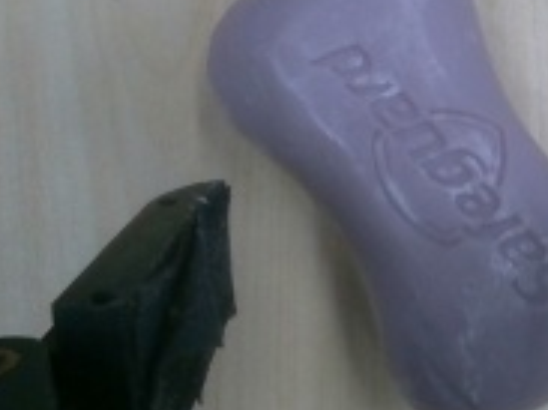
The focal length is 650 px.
dist the purple soap bar near 432,213 to the point at 115,312?
0.057 m.
Order the purple soap bar near 432,213 and the point at 241,330 by distance to the camera: which is closest?
The purple soap bar near 432,213.
what's the real distance the point at 58,190 to the point at 196,115
0.035 m.
